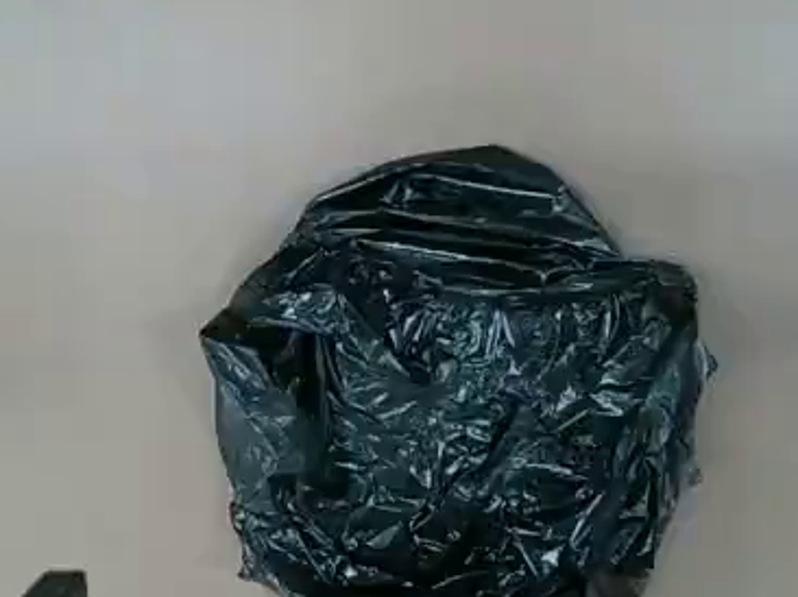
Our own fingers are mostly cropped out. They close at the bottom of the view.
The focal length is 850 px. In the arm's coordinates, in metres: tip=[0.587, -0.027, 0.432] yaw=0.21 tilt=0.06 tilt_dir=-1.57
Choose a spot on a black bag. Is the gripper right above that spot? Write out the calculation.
Black bag: pixel (461, 434)
Where the gripper would land: (393, 275)
Error right in the picture ≈ 0.047 m
Error up in the picture ≈ -0.117 m
Picture right, in the arm's axes = (cos(yaw), sin(yaw)) = (cos(0.21), sin(0.21)) = (0.978, 0.208)
Picture up, in the arm's axes = (-sin(yaw), cos(yaw)) = (-0.208, 0.978)
Move = error right * picture right + error up * picture up = 0.047 * (0.978, 0.208) + (-0.117) * (-0.208, 0.978) = (0.070, -0.105) m
Goal = tip + move = (0.587, -0.027) + (0.070, -0.105) = (0.657, -0.132) m
Length of the move = sqrt(0.070^2 + (-0.105)^2) = 0.126 m
Lined up (within 0.02 m)? 0.126 >= 0.02, so no
